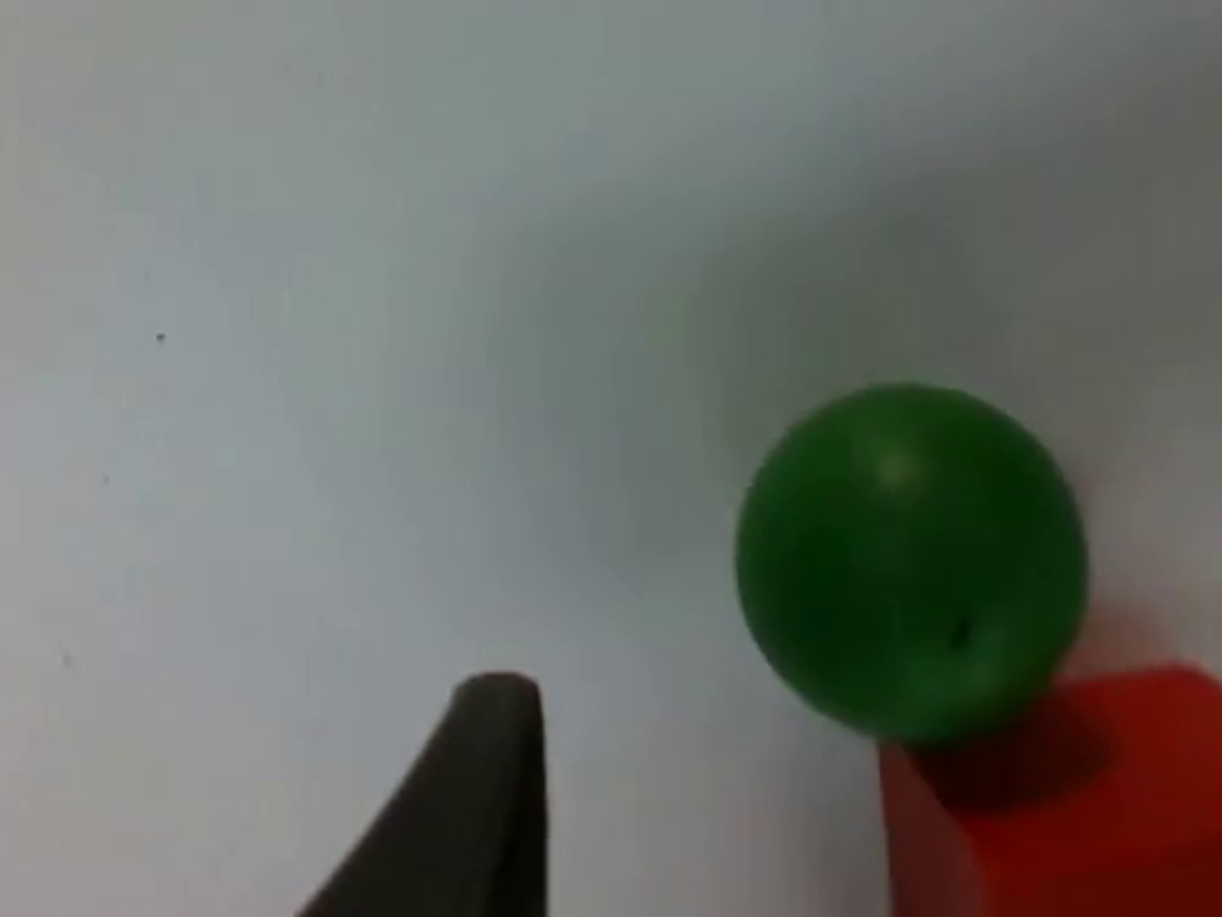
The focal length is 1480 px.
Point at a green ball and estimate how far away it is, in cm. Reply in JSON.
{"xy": [912, 561], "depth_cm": 17.8}
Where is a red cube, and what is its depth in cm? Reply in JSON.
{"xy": [1130, 808], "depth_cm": 18.3}
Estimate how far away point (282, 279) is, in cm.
20.8
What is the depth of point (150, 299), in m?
0.207
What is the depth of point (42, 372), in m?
0.207
